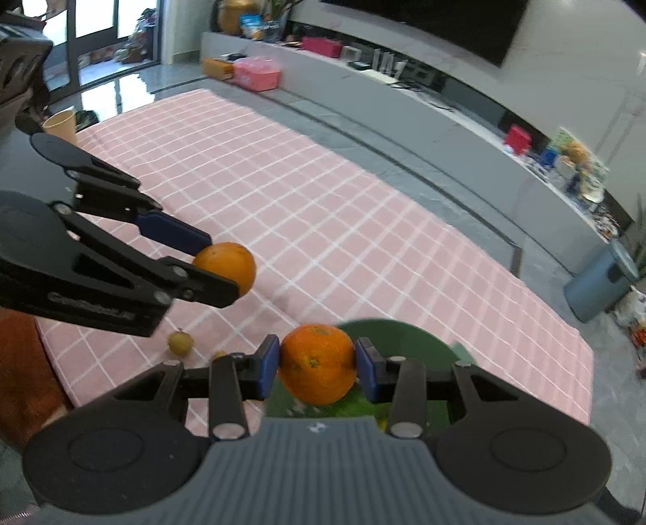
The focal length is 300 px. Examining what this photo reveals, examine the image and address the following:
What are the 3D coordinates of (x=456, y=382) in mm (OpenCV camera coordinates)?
(41, 33, 80)

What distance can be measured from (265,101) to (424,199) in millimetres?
1169

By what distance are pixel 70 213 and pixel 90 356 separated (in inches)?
9.51

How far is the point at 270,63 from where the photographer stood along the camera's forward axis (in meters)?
1.73

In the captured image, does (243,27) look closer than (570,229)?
No

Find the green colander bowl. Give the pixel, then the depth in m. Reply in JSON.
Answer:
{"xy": [396, 335], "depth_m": 0.267}

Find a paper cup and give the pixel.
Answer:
(60, 123)

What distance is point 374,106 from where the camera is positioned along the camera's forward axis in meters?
1.54

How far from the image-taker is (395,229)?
46.7cm

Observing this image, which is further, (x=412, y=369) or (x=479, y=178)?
(x=479, y=178)

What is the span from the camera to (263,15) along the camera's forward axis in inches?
67.88

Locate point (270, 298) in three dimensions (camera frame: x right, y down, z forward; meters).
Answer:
(-0.055, 0.029, 0.342)

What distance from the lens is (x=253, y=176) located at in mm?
475

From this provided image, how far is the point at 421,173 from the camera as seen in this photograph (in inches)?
57.76

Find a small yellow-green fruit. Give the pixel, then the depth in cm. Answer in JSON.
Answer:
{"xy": [180, 343], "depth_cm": 26.5}

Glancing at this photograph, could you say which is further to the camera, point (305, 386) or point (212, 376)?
point (305, 386)

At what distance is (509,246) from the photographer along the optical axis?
4.140 feet

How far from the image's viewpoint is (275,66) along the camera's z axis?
174.4 centimetres

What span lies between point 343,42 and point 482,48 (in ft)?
3.17

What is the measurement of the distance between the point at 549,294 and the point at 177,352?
149.3 cm
